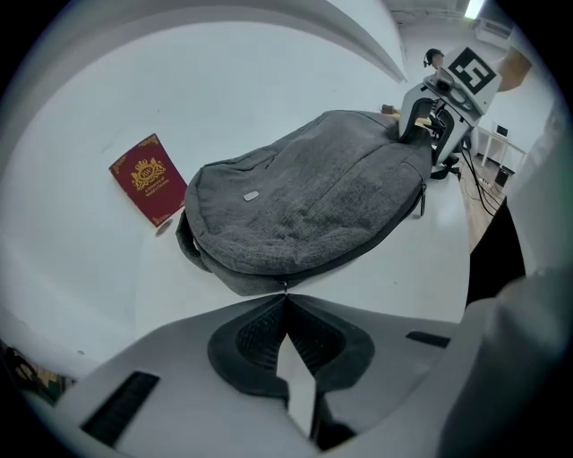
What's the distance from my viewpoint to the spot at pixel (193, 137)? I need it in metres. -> 0.327 m
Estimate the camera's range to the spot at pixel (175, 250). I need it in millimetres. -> 217 mm
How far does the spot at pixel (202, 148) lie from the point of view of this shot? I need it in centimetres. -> 36.1 cm
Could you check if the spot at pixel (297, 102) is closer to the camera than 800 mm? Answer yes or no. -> Yes
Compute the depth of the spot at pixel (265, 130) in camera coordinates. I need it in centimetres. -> 47.3 cm
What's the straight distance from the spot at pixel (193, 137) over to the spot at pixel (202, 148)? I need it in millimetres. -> 45 mm
